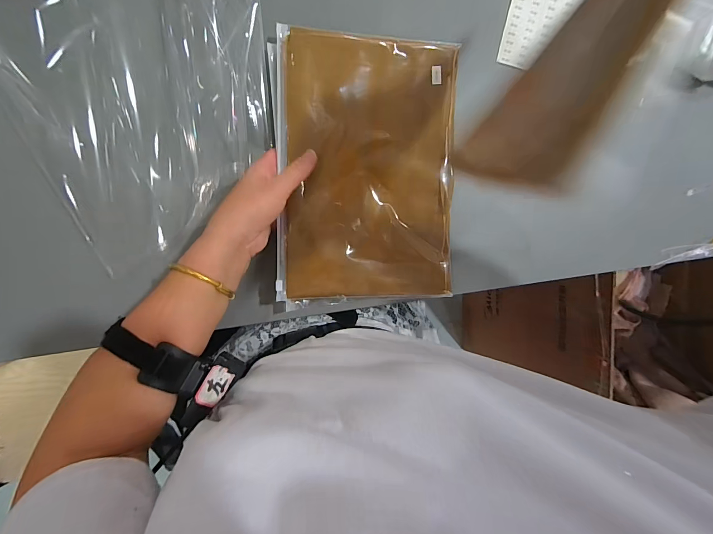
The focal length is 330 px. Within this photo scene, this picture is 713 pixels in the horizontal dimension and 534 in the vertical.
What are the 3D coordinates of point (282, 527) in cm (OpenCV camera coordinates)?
(-4.0, 14.1, 17.9)

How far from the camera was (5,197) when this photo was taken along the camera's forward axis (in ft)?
1.322

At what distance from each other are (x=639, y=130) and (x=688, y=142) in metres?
0.072

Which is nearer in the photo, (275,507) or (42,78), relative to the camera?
(275,507)

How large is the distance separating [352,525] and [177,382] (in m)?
0.203

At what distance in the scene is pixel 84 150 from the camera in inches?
13.20

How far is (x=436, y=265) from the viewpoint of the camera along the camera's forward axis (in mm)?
392

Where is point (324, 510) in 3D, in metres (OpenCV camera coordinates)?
(-0.017, 0.135, 0.183)

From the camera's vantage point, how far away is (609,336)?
582mm

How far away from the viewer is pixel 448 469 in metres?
0.190

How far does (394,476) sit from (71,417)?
24.7cm

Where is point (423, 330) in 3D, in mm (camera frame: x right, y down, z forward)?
(90, 86, 446)

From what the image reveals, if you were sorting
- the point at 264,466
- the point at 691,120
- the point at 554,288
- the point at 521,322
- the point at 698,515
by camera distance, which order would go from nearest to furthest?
the point at 698,515
the point at 264,466
the point at 691,120
the point at 554,288
the point at 521,322

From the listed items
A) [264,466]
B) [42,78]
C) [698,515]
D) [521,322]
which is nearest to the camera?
[698,515]

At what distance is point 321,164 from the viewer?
0.362m

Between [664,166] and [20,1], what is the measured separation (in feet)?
2.442

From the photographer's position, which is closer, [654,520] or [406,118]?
[654,520]

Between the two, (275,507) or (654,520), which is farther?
(275,507)

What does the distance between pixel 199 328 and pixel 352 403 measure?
15.8 centimetres

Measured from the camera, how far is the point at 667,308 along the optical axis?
830mm

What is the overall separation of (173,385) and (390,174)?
30.2 centimetres

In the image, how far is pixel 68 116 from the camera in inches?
13.01

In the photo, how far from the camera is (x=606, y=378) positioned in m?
0.586
